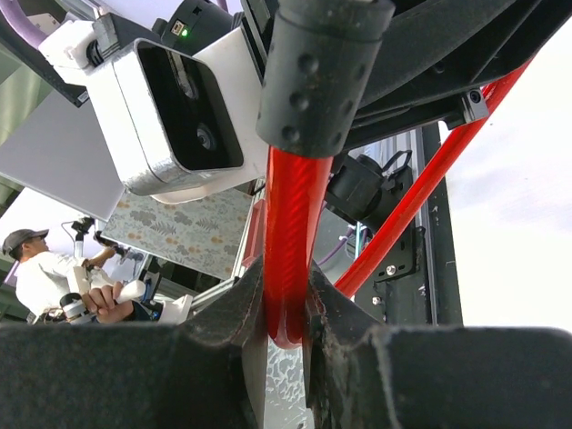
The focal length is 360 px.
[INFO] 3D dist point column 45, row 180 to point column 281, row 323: 244.4 centimeters
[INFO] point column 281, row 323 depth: 10.4 centimeters
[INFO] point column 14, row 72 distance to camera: 369.1 centimeters
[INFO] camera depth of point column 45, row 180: 208.5 centimeters
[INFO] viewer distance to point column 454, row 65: 13.5 centimeters
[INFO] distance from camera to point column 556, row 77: 44.5 centimeters
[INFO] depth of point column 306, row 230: 8.6 centimeters
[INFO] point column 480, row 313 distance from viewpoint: 38.2 centimeters
